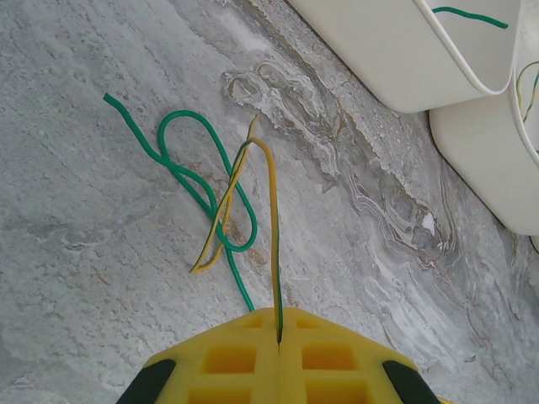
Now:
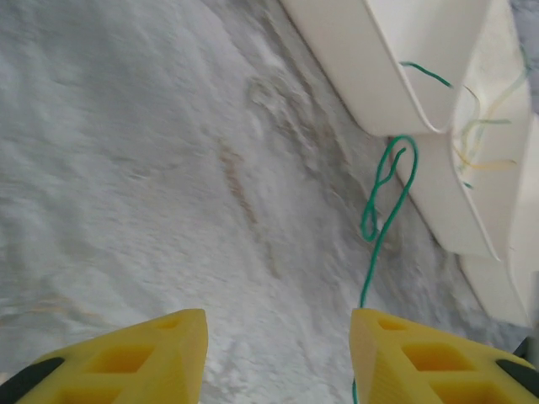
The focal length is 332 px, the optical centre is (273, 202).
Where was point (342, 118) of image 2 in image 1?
[360, 99]
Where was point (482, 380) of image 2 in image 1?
on the gripper
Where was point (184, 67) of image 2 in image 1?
[125, 79]
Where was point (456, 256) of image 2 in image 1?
[529, 237]
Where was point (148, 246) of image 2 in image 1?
[115, 334]
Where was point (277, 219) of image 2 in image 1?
[293, 250]
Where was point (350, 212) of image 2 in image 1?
[389, 216]
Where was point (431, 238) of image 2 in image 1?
[495, 221]
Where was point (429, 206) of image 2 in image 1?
[490, 187]
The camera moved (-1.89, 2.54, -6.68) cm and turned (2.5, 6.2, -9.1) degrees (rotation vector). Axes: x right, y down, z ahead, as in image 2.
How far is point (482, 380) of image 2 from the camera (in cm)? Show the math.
Match in image 1: it moves with the camera, so can't triangulate
Estimated depth ≈ 5.7 cm
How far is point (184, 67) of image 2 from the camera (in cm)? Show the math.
Match in image 1: (125, 79)
Lens distortion: small
Corrected for the turn = (125, 79) rotated by (-2.5, -6.2, 9.1) degrees = (104, 64)
Disparity in x = 104 − 184 = -80 px
Pixels from centre = 104 − 273 = -169 px
Depth = (focal length × move right − pixels from centre × move ahead) / disparity = (332 × (-1.89) − (-169) × (-6.68)) / (-80) = (-627.48 − 1128.92) / (-80) = -1756.4 / (-80) = 22.0 cm
